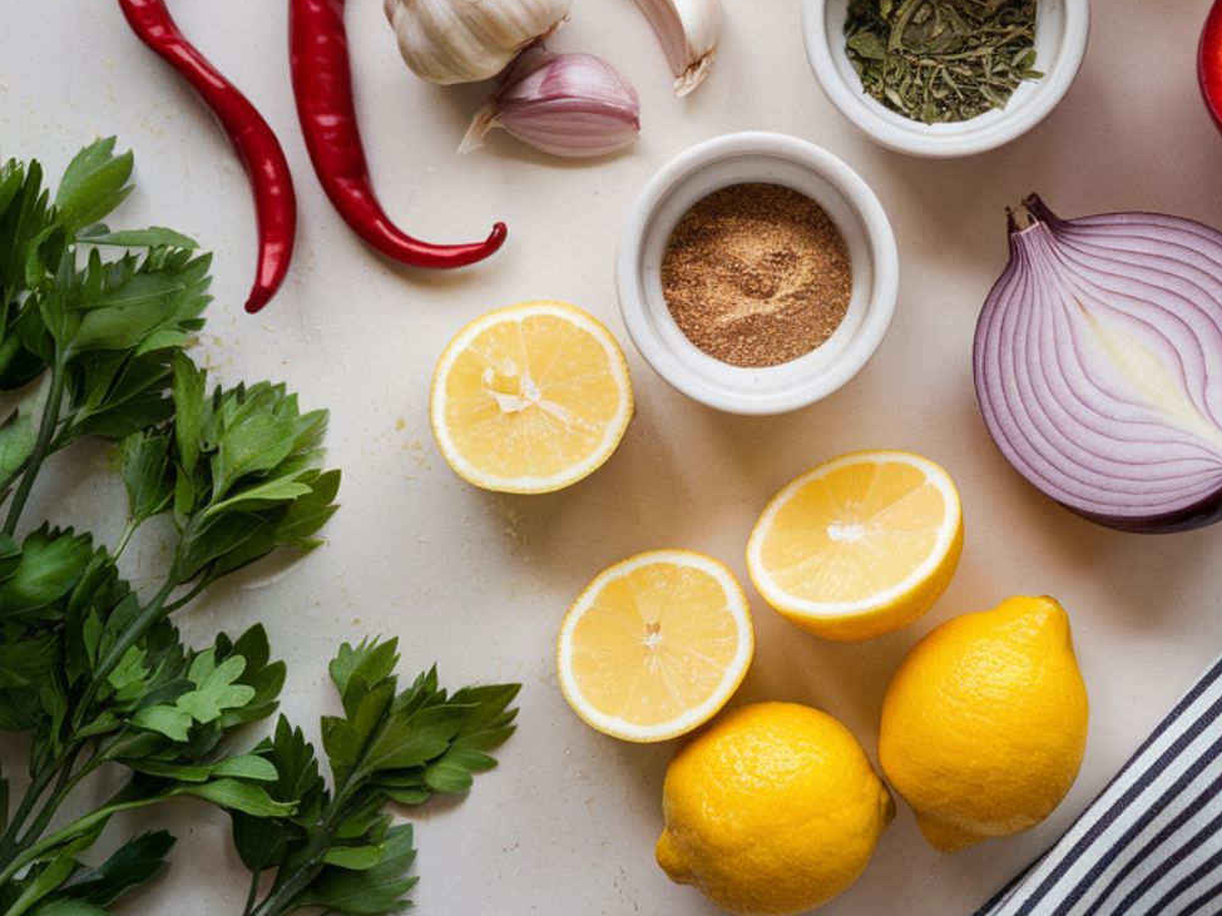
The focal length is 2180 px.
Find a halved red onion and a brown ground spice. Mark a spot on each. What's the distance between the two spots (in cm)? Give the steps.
Halved red onion: pixel (1137, 367), depth ≈ 62.9 cm
Brown ground spice: pixel (757, 275), depth ≈ 63.4 cm
Gap across the image ≈ 11.3 cm
Depth gap = 63.4 - 62.9 = 0.5 cm
Straight-line distance = sqrt(gap across the image^2 + depth gap^2) = sqrt(11.3^2 + 0.5^2) = 11.3 cm
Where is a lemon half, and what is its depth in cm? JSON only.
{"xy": [857, 544], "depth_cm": 62.4}
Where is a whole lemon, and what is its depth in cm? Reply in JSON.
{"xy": [985, 722], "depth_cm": 60.0}
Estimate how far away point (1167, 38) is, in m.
0.653
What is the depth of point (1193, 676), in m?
0.652
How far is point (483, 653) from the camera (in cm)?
65.7
